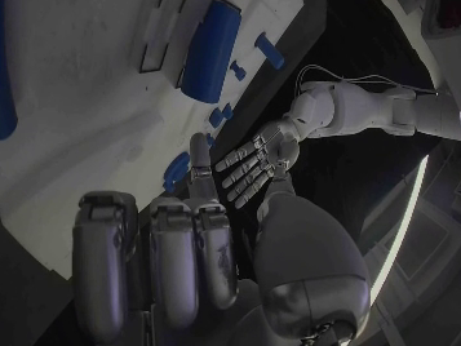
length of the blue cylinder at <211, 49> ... 0.063 m
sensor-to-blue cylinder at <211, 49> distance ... 0.111 m
